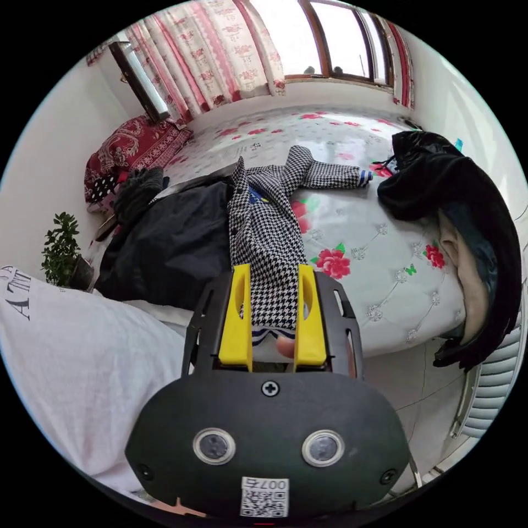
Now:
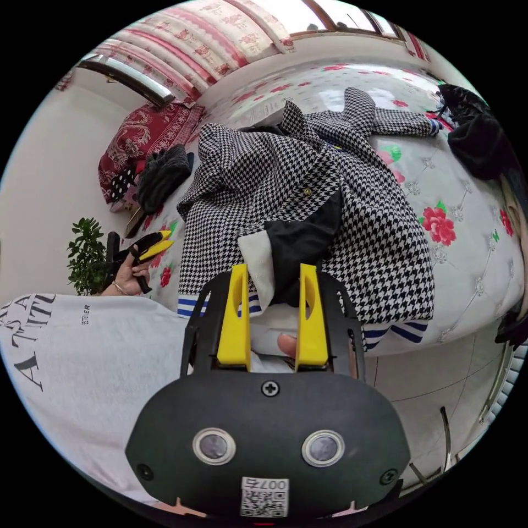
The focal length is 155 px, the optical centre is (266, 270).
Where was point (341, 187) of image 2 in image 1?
[248, 234]
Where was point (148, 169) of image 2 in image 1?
[128, 184]
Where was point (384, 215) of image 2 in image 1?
[267, 256]
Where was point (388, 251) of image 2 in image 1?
[267, 281]
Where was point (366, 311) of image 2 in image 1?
hidden
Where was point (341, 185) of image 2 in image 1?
[248, 233]
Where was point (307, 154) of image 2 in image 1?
[233, 207]
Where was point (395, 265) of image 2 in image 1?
[271, 291]
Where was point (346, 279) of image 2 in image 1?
hidden
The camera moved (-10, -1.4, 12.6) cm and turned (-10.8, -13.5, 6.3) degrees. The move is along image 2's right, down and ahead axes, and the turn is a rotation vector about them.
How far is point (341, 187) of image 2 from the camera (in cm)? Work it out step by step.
Same point in image 1: (248, 234)
Lens distortion: too large to triangulate
Depth by eye ≈ 22.1 cm
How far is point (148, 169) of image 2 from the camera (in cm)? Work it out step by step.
Same point in image 1: (128, 184)
Lens distortion: too large to triangulate
Depth by eye ≈ 59.5 cm
